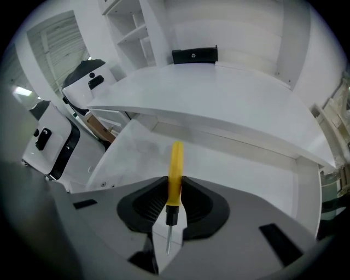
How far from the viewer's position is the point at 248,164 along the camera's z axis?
0.542 feet

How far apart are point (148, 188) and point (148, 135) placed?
206 mm

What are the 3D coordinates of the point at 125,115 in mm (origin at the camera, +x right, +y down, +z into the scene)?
(-137, -62, 201)

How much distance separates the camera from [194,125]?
23.2 centimetres

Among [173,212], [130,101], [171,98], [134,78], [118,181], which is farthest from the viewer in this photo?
[134,78]

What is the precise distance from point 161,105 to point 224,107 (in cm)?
9.6

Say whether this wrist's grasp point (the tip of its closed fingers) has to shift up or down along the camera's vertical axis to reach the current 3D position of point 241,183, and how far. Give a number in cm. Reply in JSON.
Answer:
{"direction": "down", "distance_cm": 5.2}

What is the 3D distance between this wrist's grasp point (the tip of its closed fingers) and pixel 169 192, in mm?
21

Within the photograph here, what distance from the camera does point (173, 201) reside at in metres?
0.10

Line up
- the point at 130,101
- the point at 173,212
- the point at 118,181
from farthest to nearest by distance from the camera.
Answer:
the point at 118,181 → the point at 130,101 → the point at 173,212

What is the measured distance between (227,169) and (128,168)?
0.861 ft

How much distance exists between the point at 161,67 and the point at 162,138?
0.41m

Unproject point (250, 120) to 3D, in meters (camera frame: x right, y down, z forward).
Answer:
(0.100, -0.024, 0.087)

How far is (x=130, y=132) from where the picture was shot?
0.638 ft

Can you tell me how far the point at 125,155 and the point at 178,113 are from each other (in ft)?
0.58

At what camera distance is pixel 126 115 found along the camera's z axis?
0.20 metres

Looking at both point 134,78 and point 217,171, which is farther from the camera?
point 134,78

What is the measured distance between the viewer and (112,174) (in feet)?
0.56

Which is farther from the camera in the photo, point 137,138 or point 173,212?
point 137,138

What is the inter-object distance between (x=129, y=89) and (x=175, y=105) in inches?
8.11

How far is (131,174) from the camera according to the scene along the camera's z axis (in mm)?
199

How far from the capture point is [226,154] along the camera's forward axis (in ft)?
0.62

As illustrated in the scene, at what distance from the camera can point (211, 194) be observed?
5.7cm

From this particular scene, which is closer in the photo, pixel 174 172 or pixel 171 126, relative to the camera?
pixel 174 172

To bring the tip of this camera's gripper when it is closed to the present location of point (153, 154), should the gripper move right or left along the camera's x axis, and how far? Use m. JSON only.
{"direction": "left", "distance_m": 0.057}

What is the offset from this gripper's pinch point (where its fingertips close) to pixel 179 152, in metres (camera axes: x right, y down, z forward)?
(0.012, -0.031, 0.023)

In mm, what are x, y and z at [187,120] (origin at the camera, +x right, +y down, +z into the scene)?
(16, -27, 118)
